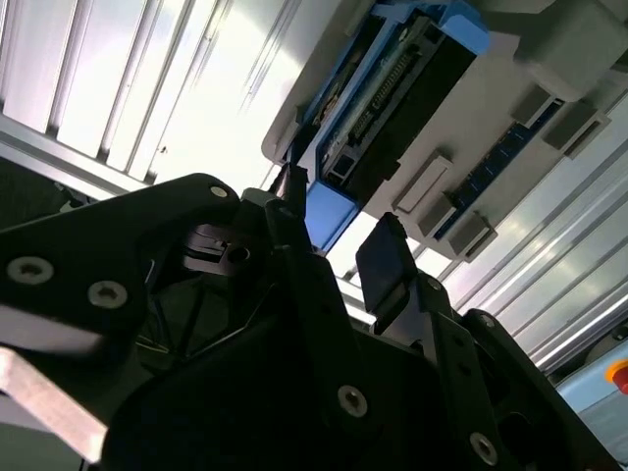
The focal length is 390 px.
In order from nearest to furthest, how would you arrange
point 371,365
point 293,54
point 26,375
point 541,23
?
point 26,375
point 371,365
point 541,23
point 293,54

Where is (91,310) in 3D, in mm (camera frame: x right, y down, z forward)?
(-36, 13, 63)

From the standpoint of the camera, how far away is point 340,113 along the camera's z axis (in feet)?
0.57

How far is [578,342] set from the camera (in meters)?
0.43

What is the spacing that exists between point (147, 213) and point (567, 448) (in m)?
0.11

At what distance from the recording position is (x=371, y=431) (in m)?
0.06

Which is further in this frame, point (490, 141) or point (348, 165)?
point (490, 141)

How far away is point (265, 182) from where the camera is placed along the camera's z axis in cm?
32.7

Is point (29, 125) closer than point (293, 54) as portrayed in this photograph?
No

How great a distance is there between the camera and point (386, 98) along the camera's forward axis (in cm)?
14.2

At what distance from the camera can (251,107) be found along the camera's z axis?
295mm

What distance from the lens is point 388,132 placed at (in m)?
0.15

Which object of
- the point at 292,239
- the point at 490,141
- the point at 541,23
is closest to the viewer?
the point at 292,239

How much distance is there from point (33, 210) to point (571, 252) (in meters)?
1.47

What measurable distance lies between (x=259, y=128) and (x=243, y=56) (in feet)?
0.17

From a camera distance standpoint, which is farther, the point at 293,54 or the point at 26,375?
the point at 293,54

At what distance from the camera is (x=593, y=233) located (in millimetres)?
353

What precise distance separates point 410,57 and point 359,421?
0.12m

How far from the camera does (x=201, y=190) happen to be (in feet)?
0.35

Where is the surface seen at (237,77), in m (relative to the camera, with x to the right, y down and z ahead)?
(-0.055, -0.114, 0.283)

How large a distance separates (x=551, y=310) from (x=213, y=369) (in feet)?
1.42

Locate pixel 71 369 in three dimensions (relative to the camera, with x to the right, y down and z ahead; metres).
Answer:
(-0.039, 0.022, 0.063)

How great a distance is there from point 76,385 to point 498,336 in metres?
0.11
